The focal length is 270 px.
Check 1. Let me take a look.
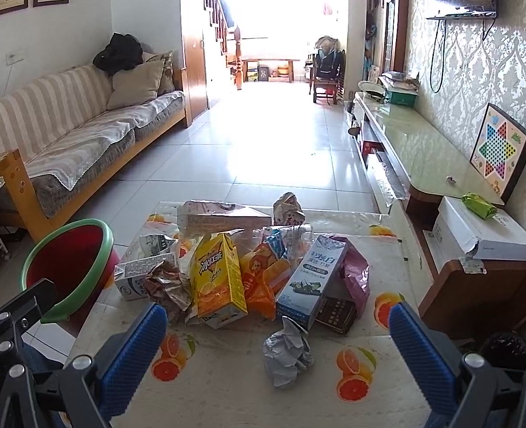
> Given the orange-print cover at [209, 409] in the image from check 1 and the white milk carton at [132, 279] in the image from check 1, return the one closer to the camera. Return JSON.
{"answer": "orange-print cover"}
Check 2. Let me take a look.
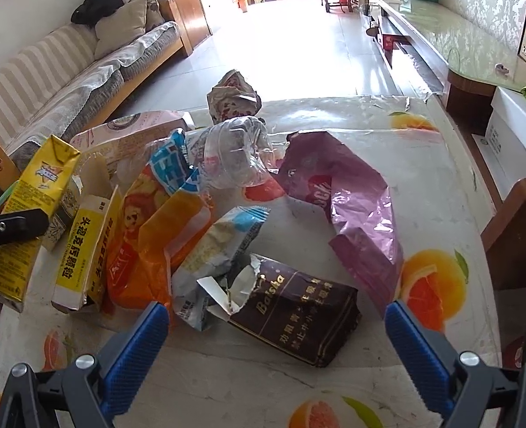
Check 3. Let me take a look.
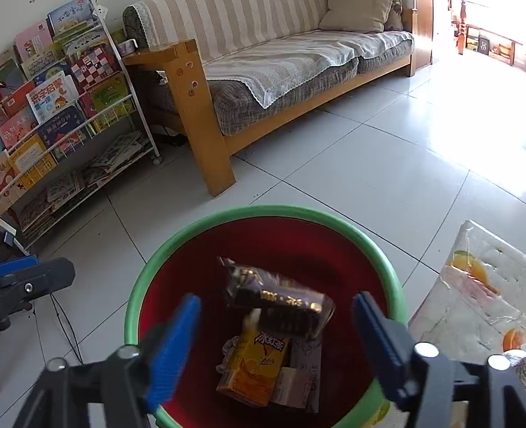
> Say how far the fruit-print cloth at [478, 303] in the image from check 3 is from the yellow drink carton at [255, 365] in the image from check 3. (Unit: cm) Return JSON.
{"answer_cm": 26.1}
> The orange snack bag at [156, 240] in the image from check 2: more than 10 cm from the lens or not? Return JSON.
{"answer": true}
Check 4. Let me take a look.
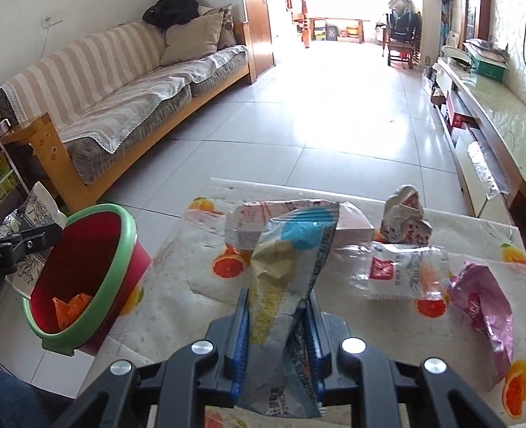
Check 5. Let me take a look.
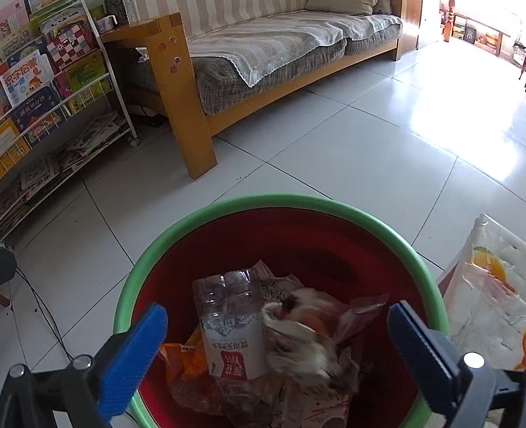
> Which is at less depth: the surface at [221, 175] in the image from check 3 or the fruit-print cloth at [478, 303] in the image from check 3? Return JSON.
{"answer": "fruit-print cloth at [478, 303] in the image from check 3"}
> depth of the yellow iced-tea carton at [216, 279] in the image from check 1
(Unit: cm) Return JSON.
{"answer_cm": 35.2}
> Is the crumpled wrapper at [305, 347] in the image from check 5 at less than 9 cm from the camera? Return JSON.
{"answer": false}
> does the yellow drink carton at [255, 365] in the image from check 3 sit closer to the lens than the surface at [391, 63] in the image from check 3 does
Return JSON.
{"answer": true}
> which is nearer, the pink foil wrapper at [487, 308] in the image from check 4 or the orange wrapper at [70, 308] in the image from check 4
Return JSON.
{"answer": "pink foil wrapper"}
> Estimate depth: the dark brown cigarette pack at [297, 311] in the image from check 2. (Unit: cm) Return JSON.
{"answer_cm": 14.0}
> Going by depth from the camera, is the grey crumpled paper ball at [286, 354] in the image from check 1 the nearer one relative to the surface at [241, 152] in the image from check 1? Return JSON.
{"answer": true}
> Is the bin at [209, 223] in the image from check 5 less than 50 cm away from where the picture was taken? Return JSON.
{"answer": true}
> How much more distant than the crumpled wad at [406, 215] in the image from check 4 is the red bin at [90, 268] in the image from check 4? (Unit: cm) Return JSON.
{"answer_cm": 17.3}
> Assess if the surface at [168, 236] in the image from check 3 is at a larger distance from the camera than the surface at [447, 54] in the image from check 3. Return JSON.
{"answer": false}
